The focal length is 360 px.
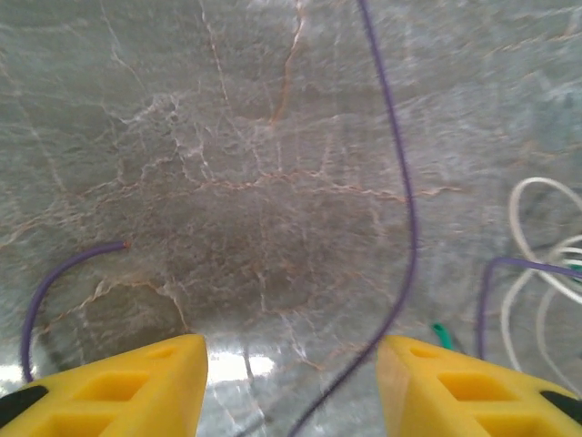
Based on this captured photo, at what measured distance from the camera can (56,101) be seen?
7.8 cm

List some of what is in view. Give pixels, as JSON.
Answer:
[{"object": "purple strand", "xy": [413, 228]}]

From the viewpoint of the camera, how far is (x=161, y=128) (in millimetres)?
88

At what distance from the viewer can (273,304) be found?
0.11 metres

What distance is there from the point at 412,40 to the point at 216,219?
8.4 cm

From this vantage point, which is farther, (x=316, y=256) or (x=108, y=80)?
(x=316, y=256)

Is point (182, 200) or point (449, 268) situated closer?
point (182, 200)

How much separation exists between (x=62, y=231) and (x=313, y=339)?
78 mm

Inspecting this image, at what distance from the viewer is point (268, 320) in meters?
0.11

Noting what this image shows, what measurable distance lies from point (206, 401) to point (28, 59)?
0.319 ft

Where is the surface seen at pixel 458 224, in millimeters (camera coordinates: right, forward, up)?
(65, 135, -2)

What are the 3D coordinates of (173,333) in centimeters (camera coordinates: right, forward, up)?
(-3.1, 9.7, -3.1)

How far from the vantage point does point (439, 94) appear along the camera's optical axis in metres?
0.12

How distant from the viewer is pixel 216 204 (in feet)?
0.32

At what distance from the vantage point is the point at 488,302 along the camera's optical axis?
5.90 inches

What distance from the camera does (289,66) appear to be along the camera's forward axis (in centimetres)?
9.9

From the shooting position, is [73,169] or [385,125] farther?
[385,125]

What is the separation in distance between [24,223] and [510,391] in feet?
0.34
